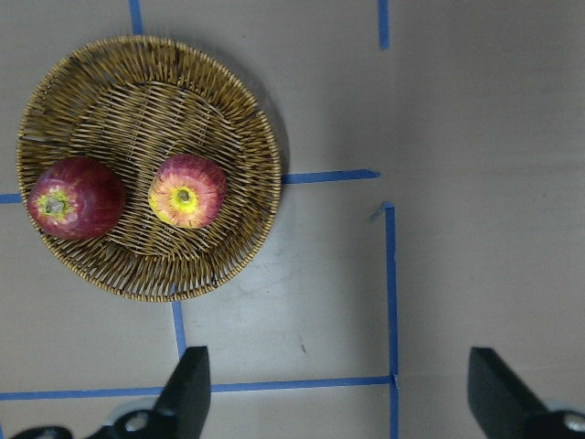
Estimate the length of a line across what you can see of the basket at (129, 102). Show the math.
Actual size: about 25.4 cm
Opposite edges: (26, 107), (270, 229)
Apparent size = sqrt((270 - 26)^2 + (229 - 107)^2) = 273 px
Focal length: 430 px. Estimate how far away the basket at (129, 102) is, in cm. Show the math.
Depth = focal length * actual size / apparent size = 430 * 25.4 / 273 = 40.0 cm
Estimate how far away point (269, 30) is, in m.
0.41
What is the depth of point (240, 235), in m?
0.44
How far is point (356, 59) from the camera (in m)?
0.41
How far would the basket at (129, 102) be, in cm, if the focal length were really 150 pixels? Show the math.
Depth = focal length * actual size / apparent size = 150 * 25.4 / 273 = 14.0 cm
